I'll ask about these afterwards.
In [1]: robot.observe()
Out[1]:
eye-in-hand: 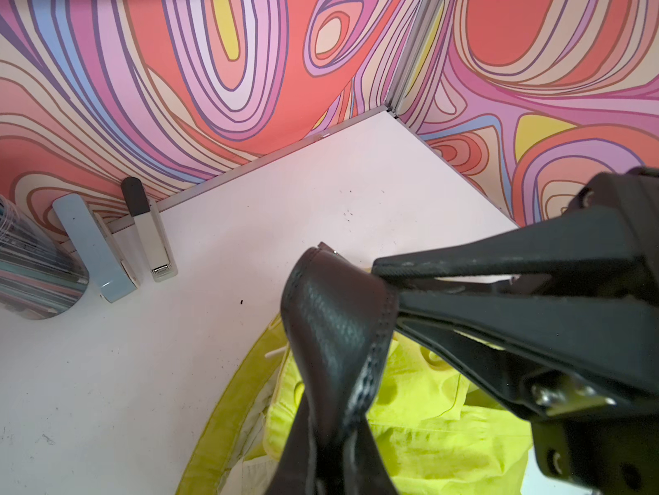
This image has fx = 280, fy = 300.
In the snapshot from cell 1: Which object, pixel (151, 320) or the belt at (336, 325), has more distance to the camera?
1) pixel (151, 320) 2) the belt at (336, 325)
1
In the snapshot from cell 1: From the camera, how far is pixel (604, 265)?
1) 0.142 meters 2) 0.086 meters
2
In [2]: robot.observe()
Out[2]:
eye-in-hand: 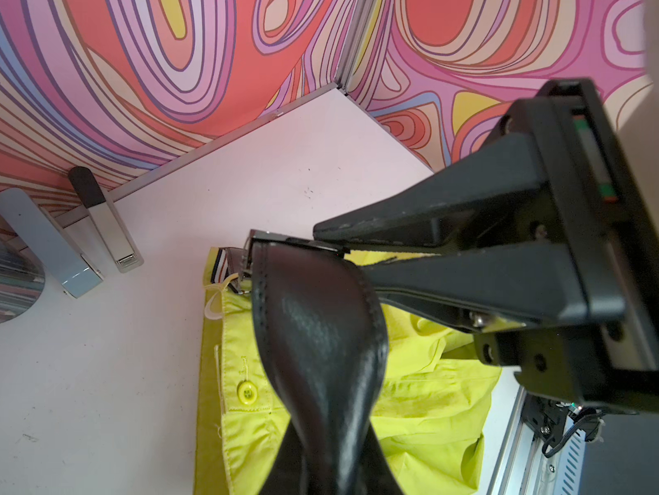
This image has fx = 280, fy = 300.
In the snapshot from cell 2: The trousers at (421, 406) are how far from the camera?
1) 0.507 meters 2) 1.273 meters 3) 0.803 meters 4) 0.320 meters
4
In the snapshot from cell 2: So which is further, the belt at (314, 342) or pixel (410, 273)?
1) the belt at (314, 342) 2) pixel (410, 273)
2
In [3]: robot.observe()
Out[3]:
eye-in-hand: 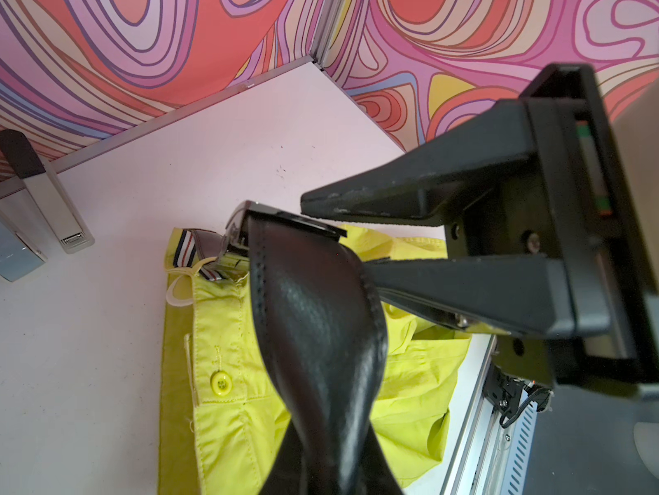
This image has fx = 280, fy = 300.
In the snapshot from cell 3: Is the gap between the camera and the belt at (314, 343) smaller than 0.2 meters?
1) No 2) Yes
2
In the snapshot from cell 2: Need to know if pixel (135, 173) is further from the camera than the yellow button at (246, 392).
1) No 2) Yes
2
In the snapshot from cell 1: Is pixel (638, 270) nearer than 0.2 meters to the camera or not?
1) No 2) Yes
2
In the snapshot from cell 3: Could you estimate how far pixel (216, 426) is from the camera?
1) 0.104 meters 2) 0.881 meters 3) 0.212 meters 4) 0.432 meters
3
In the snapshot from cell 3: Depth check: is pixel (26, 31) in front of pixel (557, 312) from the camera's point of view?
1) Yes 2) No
2
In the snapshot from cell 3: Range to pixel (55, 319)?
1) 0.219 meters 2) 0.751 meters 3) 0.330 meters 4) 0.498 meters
3
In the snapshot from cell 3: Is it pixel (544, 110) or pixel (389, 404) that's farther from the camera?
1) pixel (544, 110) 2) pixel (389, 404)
2
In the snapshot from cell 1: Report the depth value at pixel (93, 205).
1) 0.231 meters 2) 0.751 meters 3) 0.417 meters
3
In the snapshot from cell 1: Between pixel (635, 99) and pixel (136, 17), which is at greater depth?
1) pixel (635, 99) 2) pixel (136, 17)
1
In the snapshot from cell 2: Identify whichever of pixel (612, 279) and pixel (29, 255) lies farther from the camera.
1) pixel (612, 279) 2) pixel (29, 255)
2
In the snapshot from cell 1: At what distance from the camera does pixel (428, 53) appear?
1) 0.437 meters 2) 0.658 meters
2
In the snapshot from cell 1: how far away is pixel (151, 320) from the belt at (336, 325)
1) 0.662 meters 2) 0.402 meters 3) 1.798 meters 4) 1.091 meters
2
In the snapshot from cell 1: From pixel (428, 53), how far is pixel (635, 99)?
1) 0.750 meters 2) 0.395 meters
2
